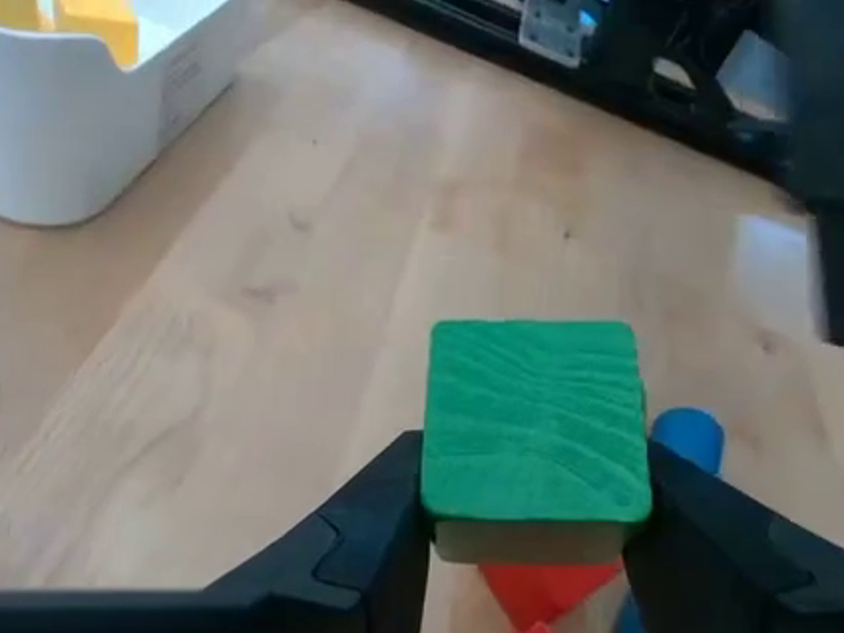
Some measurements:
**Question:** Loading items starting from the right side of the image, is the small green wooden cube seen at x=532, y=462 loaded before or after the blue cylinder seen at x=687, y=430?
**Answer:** After

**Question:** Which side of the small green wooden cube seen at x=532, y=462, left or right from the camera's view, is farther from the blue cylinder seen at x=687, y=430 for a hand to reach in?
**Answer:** Left

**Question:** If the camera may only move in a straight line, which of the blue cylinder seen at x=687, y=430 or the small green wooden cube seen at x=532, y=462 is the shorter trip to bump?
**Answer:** The small green wooden cube

